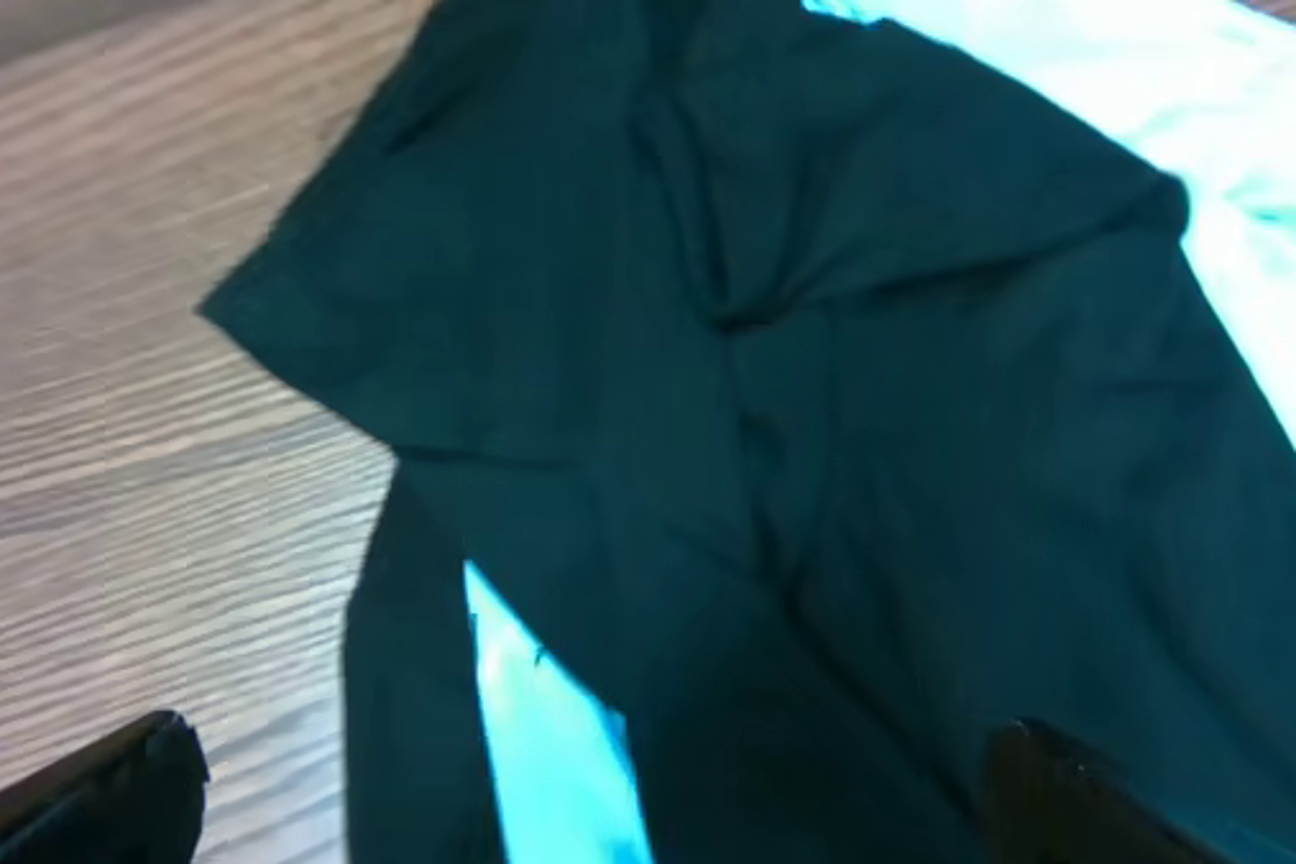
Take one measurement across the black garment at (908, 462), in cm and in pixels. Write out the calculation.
Actual size ~ 20.3 cm
Opposite edges: (606, 699), (1180, 251)
Apparent size = sqrt((1180 - 606)**2 + (699 - 251)**2) = 728 px
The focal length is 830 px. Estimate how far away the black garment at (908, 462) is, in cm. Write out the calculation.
Depth = focal length * actual size / apparent size = 830 * 20.3 / 728 = 23.1 cm
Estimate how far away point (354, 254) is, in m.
0.250
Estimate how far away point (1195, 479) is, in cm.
21.7
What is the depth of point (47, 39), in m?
0.300
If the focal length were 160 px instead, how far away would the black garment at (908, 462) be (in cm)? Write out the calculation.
Depth = focal length * actual size / apparent size = 160 * 20.3 / 728 = 4.5 cm
